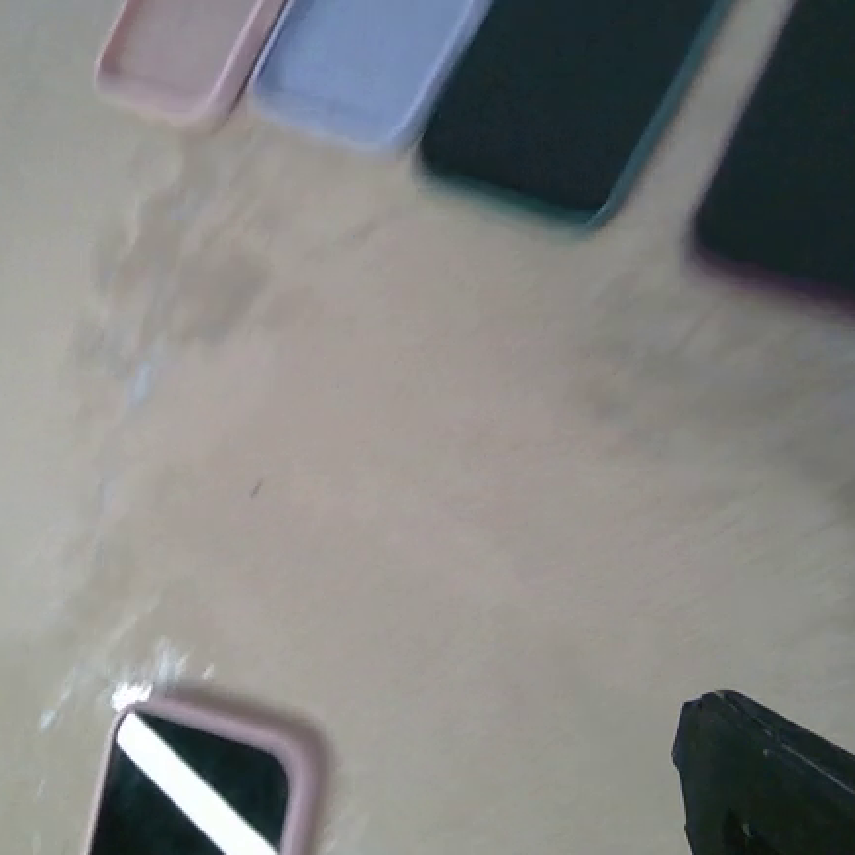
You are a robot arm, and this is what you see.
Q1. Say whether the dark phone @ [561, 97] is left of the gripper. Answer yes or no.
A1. no

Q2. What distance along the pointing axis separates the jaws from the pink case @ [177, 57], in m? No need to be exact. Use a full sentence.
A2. The approach depth from the fingertips to the pink case @ [177, 57] is about 0.30 meters.

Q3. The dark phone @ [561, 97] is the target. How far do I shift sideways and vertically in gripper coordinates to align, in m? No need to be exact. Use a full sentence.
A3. The sideways and vertical offset from the gripper's axis to the dark phone @ [561, 97] is 0.07 meters right and 0.07 meters up.

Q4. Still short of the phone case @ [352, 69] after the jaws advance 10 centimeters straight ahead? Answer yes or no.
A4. yes

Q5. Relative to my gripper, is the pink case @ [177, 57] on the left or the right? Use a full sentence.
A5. The pink case @ [177, 57] is positioned to the gripper's left.

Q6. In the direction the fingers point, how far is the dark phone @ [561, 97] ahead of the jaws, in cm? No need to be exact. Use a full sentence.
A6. The fingertips would draw level with the dark phone @ [561, 97] after a forward move of 20 centimeters.

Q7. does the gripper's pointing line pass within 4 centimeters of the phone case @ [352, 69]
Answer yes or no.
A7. no

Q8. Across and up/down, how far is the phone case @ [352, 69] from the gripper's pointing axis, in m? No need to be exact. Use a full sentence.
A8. The sideways and vertical offset from the gripper's axis to the phone case @ [352, 69] is 0.01 meters right and 0.08 meters up.

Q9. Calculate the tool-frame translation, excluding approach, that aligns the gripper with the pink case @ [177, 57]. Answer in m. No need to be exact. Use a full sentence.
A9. To line the gripper up with the pink case @ [177, 57] in its own frame, it should move 0.07 meters left and 0.09 meters up.

